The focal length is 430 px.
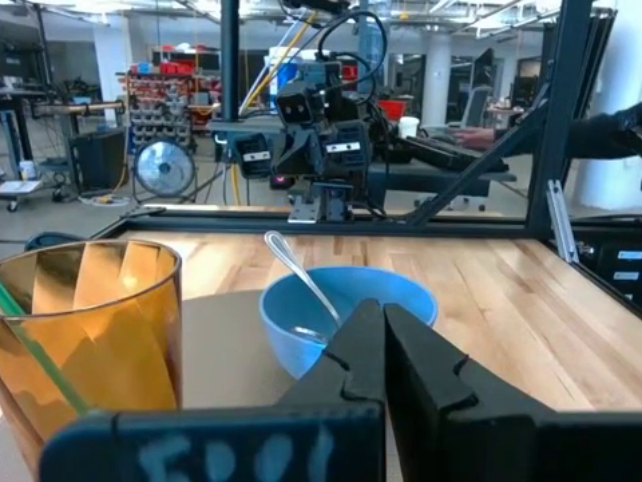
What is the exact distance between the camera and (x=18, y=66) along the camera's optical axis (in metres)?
3.506

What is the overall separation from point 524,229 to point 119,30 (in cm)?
405.4

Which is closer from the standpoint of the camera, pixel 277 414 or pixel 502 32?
pixel 277 414

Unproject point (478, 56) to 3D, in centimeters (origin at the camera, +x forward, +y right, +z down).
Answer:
(309.1, 114.9, -134.2)

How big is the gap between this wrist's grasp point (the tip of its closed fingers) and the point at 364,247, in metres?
0.461

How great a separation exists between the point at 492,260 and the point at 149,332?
1.462 ft

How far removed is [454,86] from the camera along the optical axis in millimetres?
3192

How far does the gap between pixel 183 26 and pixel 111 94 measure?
869mm

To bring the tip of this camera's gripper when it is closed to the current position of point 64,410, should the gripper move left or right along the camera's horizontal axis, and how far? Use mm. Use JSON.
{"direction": "left", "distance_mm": 124}

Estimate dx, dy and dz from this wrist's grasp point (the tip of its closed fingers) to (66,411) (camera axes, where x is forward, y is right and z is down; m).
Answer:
(0.077, -0.123, 0.051)

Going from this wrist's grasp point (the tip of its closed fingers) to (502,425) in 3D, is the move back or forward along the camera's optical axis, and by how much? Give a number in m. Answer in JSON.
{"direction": "back", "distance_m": 0.065}

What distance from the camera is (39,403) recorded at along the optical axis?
18.5 cm

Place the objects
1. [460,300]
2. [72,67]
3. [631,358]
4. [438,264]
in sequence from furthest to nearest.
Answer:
[72,67], [438,264], [460,300], [631,358]

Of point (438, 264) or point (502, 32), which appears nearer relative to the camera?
point (438, 264)

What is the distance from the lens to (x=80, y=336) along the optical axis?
0.590 ft

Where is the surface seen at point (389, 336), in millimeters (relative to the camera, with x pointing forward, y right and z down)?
(86, 14, 19)

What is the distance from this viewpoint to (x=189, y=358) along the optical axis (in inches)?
13.44

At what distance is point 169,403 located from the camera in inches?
8.69

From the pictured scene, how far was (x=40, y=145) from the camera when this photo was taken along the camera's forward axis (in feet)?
12.214

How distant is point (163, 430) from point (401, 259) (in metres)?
0.512

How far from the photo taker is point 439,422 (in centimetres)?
6.1

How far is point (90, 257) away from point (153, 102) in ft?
11.093

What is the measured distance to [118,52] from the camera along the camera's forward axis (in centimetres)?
376.5

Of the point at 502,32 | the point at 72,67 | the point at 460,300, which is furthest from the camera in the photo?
the point at 72,67

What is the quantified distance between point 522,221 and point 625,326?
0.834 feet

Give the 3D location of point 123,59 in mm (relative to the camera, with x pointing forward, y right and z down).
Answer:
(3781, -1672, -1542)
